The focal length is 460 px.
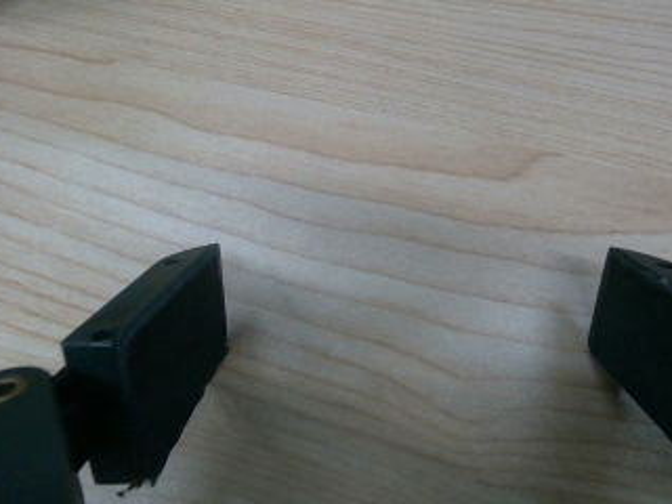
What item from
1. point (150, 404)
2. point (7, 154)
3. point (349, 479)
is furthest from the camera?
point (7, 154)

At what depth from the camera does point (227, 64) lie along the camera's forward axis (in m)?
0.14

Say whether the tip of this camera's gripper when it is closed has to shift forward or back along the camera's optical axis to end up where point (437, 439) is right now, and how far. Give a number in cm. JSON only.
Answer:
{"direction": "back", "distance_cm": 2.1}

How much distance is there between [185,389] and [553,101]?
0.406ft

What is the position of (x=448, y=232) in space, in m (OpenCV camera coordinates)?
(0.028, -0.005, 0.112)

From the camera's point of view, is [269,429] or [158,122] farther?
[158,122]

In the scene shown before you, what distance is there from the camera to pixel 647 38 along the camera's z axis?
14.1cm

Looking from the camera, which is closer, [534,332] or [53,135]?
[534,332]

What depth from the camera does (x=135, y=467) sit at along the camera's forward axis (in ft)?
0.21

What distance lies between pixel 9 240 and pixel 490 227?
12.1cm

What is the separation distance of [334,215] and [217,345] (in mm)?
43

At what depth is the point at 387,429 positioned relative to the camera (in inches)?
3.62

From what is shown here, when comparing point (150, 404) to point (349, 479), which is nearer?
point (150, 404)

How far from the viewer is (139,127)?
13.5 centimetres

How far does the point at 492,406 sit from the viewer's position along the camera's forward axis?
3.64 inches

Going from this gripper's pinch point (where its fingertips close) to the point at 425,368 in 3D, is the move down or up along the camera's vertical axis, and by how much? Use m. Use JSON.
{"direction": "down", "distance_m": 0.019}

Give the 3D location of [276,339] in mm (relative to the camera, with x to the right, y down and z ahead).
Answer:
(-13, 19, 102)

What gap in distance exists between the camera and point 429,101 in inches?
5.24

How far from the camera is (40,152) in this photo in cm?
13.2

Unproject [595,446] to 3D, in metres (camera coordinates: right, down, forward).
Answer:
(0.052, 0.039, 0.088)

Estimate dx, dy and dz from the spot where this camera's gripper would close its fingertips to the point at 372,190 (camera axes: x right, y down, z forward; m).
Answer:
(-0.006, -0.023, 0.008)

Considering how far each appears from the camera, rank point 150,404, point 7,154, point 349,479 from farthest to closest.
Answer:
point 7,154 > point 349,479 > point 150,404

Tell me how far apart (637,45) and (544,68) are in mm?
34

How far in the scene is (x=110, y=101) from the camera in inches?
5.51

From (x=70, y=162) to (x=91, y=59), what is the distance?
1.65 inches

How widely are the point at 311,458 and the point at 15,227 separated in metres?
0.10

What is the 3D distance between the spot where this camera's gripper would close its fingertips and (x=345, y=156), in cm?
3.8
